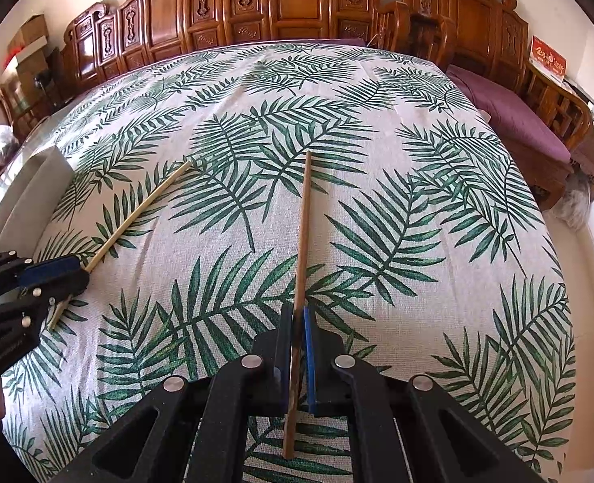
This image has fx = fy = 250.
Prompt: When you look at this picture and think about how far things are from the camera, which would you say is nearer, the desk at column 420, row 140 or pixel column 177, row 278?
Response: pixel column 177, row 278

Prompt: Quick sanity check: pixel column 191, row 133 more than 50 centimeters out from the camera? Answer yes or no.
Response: no

